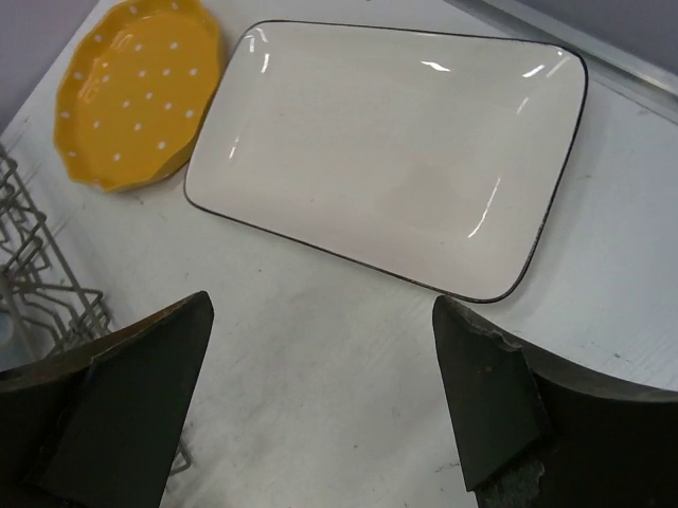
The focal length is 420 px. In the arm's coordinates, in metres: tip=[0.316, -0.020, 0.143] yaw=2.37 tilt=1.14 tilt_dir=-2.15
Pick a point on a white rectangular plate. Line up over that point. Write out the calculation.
White rectangular plate: at (387, 155)
Spot straight below the gripper: (408, 326)
Gap right in the image: about -0.009 m
Gap up in the image: about 0.117 m
Image right, in the arm's axes = (cos(yaw), sin(yaw)) = (cos(2.37), sin(2.37)) = (-0.717, 0.697)
Image up, in the arm's axes = (-sin(yaw), cos(yaw)) = (-0.697, -0.717)
Move = gap right * image right + gap up * image up = -0.009 * (-0.717, 0.697) + 0.117 * (-0.697, -0.717) = (-0.075, -0.090) m
Target = tip + move = (0.316, -0.020) + (-0.075, -0.090) = (0.241, -0.110) m
Length of the move = sqrt((-0.075)^2 + (-0.090)^2) = 0.117 m
Lined up already (within 0.02 m)? 0.117 >= 0.02, so no
